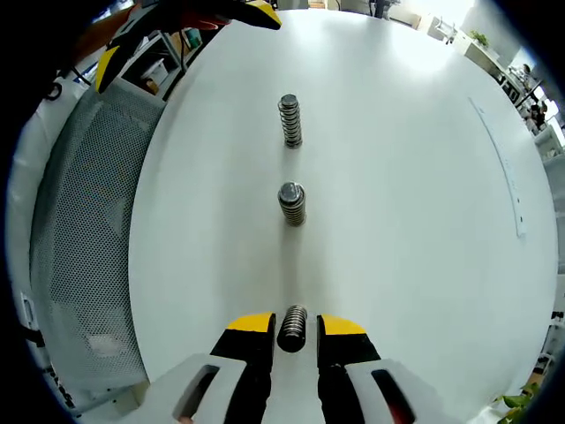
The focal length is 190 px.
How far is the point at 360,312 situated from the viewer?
5.55 inches

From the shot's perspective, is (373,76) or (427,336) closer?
(427,336)

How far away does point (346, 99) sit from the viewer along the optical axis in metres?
0.18

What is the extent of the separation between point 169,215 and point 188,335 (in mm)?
126

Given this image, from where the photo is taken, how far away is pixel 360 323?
0.14m

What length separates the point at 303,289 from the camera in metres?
0.15

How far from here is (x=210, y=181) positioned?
0.561 feet

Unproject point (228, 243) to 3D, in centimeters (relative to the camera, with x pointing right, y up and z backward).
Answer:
(-5.5, -1.5, -15.9)

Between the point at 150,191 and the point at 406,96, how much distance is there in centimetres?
35.9

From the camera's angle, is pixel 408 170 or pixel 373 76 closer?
pixel 408 170

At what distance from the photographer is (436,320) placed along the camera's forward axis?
13.1 centimetres

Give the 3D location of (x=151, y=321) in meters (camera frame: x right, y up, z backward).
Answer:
(-0.160, -0.110, -0.150)

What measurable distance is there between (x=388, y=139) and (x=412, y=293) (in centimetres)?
15.9

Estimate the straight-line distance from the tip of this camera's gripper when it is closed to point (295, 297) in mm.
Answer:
22

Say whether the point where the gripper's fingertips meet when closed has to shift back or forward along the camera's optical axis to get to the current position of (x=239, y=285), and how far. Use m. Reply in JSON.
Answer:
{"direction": "forward", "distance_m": 0.027}

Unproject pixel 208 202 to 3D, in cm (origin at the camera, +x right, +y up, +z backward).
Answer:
(-7.9, 2.2, -16.7)

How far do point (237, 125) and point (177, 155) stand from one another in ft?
0.26

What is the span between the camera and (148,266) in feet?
0.53

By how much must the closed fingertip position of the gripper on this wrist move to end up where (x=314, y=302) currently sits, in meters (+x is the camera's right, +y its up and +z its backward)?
(0.016, -0.002, -0.020)

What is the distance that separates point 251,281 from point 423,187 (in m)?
0.19

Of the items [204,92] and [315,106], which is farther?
[204,92]

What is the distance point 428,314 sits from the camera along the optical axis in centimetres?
13.3

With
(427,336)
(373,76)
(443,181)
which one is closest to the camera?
(427,336)

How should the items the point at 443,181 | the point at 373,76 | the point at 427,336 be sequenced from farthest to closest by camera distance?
the point at 373,76, the point at 443,181, the point at 427,336

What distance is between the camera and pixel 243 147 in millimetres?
175

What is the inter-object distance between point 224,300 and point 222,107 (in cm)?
22.1

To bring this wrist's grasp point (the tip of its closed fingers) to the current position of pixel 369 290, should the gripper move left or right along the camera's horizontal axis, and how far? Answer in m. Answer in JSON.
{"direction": "right", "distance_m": 0.063}
